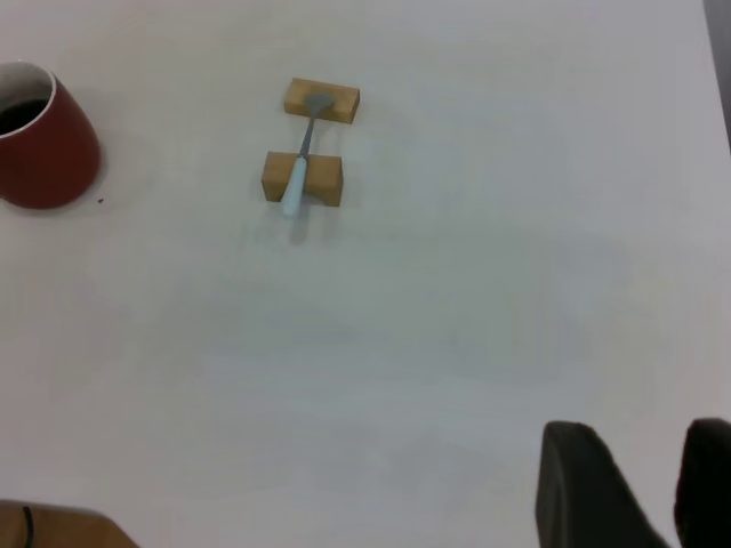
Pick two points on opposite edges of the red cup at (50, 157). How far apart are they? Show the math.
True span ≈ 10.6 cm
Edges: (50, 72), (50, 207)
Apparent span = 207 − 72 = 135 px
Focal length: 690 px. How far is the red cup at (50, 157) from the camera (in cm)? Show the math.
Depth = focal length × true span / apparent span = 690 × 10.6 / 135 = 54.2 cm
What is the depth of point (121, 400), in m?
0.49
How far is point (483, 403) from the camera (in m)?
0.49
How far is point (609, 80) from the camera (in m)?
0.64
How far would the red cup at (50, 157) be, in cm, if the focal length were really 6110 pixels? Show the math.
Depth = focal length × true span / apparent span = 6110 × 10.6 / 135 = 479.7 cm
